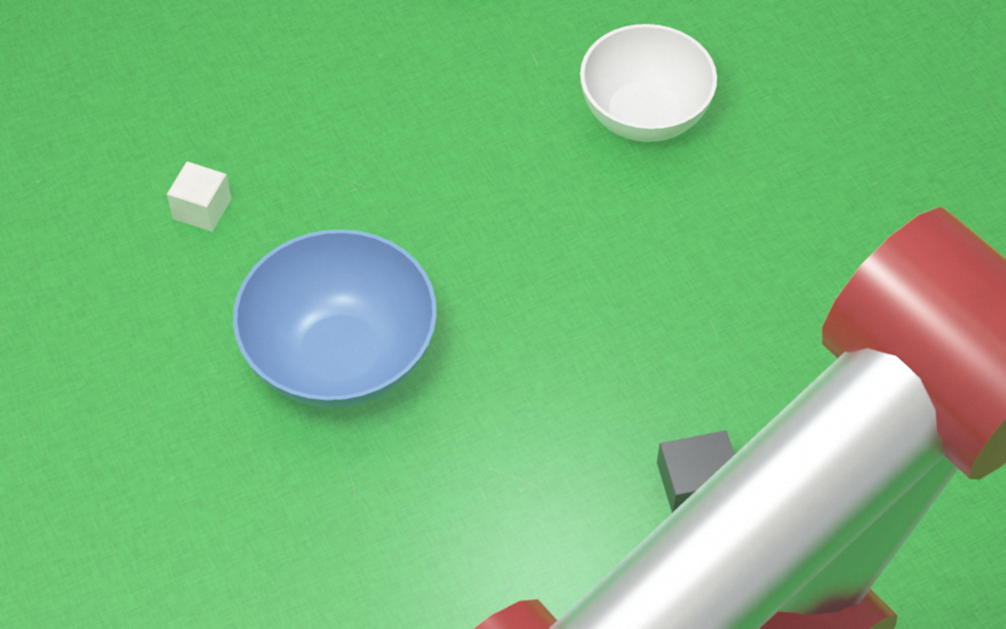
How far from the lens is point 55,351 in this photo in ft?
4.46

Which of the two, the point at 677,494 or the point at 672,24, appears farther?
the point at 672,24

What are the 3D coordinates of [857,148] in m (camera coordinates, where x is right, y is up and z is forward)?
(0.293, 0.137, 1.470)

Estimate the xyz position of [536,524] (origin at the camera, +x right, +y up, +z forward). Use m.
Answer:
(0.024, -0.152, 1.281)

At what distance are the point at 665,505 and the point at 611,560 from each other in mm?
60

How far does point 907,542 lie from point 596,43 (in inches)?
19.02

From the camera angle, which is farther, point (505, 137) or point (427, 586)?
point (505, 137)

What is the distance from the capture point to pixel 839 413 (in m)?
0.88

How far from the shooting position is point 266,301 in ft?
4.44

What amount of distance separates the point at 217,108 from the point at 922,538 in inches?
26.43

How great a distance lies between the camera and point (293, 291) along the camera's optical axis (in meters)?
1.37

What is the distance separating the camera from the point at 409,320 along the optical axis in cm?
135.5

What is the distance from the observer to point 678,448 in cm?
128.1

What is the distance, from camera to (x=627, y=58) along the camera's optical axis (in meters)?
1.50

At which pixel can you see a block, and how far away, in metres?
[691, 464], 1.274 metres

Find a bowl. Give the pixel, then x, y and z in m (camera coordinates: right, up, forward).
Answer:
[648,82], at (0.123, 0.196, 1.502)

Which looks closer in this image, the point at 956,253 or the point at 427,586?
the point at 956,253

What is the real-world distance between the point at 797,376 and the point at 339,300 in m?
0.36

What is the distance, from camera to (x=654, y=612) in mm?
881
